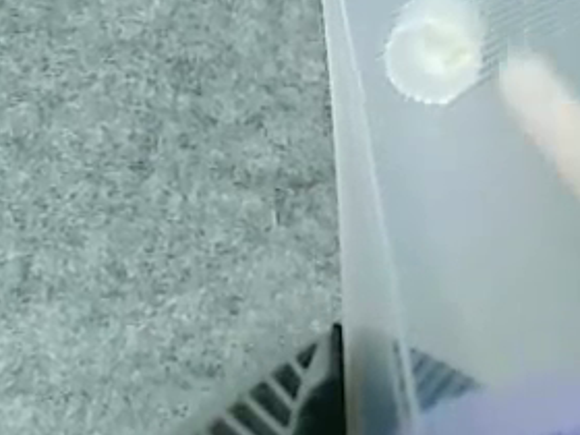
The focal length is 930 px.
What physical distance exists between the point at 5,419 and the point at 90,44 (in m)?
0.10

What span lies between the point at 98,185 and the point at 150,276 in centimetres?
2.8

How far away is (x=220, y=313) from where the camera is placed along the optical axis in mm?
260

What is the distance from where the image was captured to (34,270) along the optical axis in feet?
0.86

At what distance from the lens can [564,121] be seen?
0.24 metres

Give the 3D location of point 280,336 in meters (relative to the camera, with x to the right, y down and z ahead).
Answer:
(-0.002, 0.032, 0.258)

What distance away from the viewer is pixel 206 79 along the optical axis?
260 millimetres

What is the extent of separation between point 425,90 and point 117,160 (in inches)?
3.36

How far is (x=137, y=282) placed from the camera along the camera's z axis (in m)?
0.26

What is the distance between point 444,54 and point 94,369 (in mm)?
125

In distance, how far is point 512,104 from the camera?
0.24m

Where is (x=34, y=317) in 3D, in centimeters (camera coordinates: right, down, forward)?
(-6.7, 2.7, 26.2)

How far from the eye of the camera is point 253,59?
0.26 meters

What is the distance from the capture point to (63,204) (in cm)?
26.1

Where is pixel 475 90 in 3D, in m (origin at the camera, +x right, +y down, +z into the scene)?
(0.048, -0.033, 0.240)

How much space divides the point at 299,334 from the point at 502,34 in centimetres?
9.8

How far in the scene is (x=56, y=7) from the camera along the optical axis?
26.2 cm

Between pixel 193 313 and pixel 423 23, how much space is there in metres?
0.10
